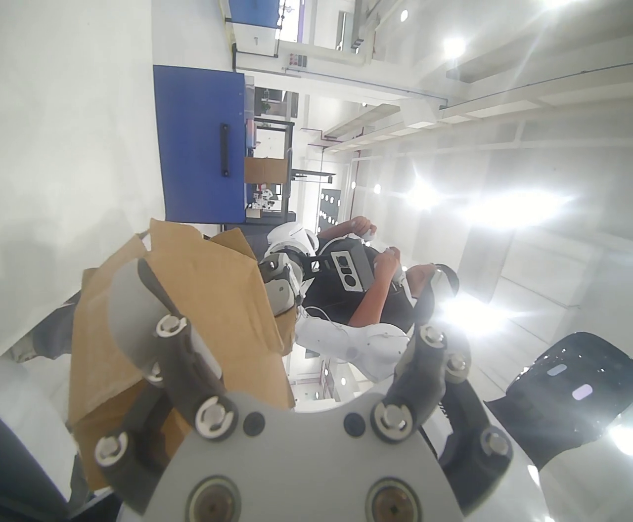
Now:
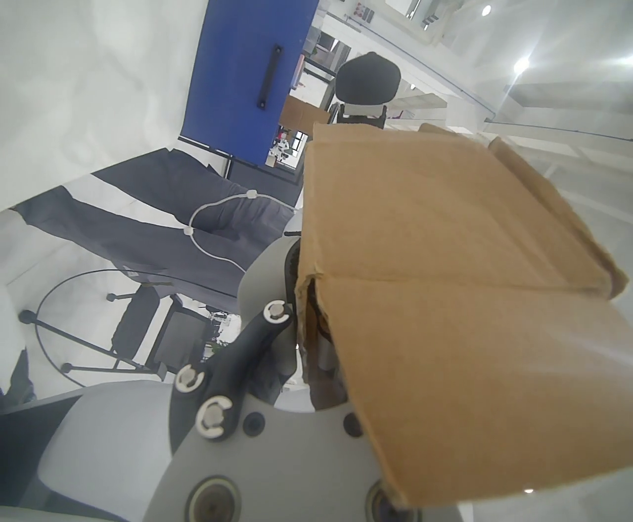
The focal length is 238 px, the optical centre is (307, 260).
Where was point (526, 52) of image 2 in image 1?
[453, 36]
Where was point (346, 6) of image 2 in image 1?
[281, 60]
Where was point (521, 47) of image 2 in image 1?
[447, 34]
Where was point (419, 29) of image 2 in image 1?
[351, 55]
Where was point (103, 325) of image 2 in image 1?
hidden
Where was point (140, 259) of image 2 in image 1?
hidden
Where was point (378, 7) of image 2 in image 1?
[308, 51]
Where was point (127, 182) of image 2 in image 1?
hidden
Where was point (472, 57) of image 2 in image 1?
[406, 60]
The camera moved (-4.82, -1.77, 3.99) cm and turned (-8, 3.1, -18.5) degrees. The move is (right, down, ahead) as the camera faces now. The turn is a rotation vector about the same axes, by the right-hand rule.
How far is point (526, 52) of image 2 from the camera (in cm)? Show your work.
In image 1: (453, 36)
Lens distortion: too large to triangulate
Depth by eye ~ 377.2 cm
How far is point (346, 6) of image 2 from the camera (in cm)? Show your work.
In image 1: (281, 60)
Lens distortion: too large to triangulate
Depth by eye ~ 439.5 cm
